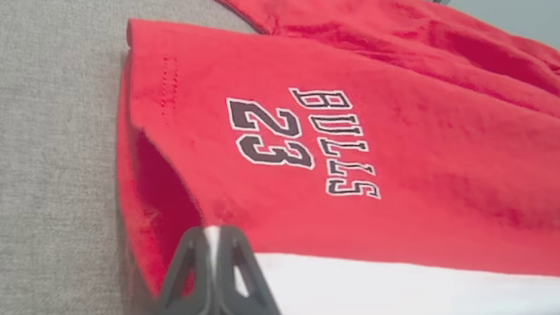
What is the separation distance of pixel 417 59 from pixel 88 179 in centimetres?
19.9

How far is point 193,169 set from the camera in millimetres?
148

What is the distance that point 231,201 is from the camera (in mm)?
150

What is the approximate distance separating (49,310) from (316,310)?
7.8 cm

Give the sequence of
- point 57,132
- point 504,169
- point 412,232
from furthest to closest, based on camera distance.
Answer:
point 504,169
point 412,232
point 57,132

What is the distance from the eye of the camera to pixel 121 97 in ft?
0.559

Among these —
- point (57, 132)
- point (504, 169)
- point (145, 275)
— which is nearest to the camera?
point (145, 275)

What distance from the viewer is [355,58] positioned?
8.94 inches

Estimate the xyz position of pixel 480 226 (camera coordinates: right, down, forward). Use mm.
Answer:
(87, 31, 202)

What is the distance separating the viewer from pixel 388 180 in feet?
0.649

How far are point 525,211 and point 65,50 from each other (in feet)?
0.704

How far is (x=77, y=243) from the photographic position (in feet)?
0.409

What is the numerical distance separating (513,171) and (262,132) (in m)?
0.121

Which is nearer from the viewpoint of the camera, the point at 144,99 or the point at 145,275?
the point at 145,275

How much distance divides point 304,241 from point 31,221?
0.292ft

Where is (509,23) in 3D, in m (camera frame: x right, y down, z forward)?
(0.442, -0.257, 0.940)

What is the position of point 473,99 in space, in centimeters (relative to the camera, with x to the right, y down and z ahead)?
(9.2, -2.7, 22.8)

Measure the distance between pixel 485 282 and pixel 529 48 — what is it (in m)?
0.242

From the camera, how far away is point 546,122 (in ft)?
0.768

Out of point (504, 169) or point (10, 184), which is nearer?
point (10, 184)

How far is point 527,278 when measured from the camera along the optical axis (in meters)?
0.186

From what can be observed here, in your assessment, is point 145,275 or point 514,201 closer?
point 145,275

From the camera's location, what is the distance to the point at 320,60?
0.221 meters
